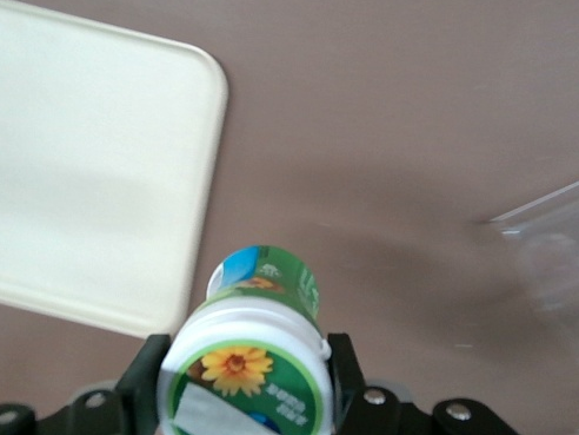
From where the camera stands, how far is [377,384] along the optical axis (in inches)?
4.43

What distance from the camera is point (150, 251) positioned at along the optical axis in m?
0.411

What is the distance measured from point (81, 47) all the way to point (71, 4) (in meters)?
0.034

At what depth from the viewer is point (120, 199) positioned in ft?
1.304

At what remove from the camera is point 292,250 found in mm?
408

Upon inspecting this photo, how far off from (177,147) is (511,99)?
0.906 feet

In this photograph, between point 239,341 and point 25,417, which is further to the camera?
point 239,341

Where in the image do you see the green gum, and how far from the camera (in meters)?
(251, 383), 0.134 meters

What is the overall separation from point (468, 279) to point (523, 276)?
1.85 inches

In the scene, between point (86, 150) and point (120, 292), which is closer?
point (86, 150)

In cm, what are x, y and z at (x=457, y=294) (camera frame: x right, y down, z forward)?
(15.0, 6.8, 41.4)

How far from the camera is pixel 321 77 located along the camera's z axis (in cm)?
36.1

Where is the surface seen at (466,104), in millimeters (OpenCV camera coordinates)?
(142, -91, 363)

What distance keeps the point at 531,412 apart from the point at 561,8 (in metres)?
0.364

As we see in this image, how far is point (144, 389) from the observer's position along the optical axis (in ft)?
0.388

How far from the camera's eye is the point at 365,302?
16.56 inches

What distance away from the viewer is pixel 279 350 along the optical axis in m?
0.132

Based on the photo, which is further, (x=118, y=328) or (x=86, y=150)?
(x=118, y=328)
